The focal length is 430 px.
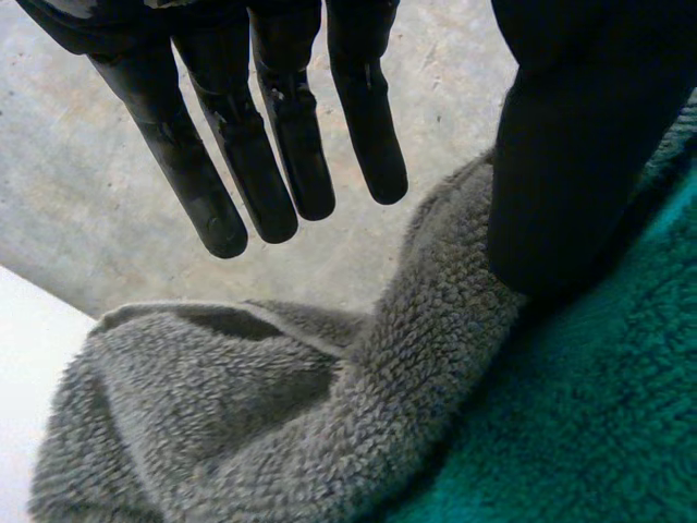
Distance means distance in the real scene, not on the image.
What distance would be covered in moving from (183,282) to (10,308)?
0.461 ft

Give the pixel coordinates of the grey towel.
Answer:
[273,437]

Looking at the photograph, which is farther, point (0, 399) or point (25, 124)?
point (25, 124)

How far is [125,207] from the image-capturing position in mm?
419

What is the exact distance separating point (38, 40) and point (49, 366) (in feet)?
1.028

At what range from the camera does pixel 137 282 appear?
1.378 ft

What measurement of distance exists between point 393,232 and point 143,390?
345 millimetres

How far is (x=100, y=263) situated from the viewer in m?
0.416

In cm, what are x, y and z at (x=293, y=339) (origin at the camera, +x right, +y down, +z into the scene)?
(-1.9, 2.5, 14.5)

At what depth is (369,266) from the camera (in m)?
0.447

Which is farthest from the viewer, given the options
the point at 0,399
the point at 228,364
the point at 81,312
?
the point at 81,312

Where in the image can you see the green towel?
(588, 437)

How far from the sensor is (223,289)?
0.429 metres

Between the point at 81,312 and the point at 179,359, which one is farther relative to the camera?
the point at 81,312

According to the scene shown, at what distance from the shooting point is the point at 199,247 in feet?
1.401

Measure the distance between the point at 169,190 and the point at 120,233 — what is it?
0.209 ft

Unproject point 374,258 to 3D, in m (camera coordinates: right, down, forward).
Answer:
(0.026, -0.007, 0.447)

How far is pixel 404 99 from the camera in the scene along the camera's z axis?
453 millimetres

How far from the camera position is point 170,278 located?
1.390ft
